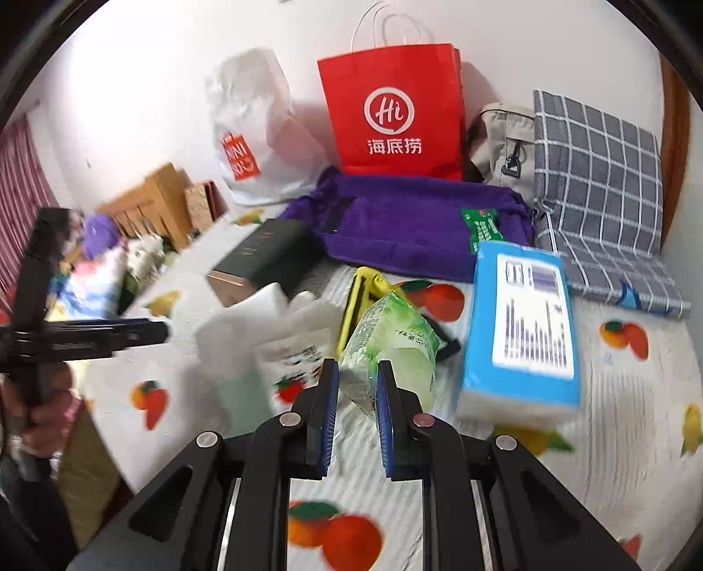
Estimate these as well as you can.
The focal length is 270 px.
How much distance lies between the point at (459, 157) and the point at (547, 432), point to point (cm)? A rough figure will do. 41
whether the point at (559, 460) is farther from the viewer than the point at (570, 214) No
The point at (309, 269) farther than the point at (547, 432) by (cm)? A rough figure will do. 18
What is the distance between the camera and the point at (317, 318) (cm)? A rough figure will do. 23
Does the point at (459, 157) sit beyond the 80 centimetres mark from the camera? No
Estimate the true distance between the point at (559, 460) and the point at (570, 214). Answer in cm. A rough figure will do. 33
